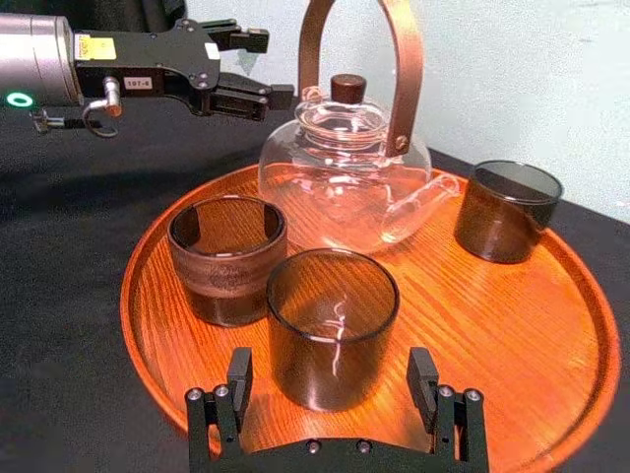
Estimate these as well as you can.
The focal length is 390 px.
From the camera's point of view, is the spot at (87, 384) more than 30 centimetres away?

No.

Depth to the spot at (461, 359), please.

Around 23.4 centimetres.

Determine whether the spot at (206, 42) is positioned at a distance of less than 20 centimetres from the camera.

No.

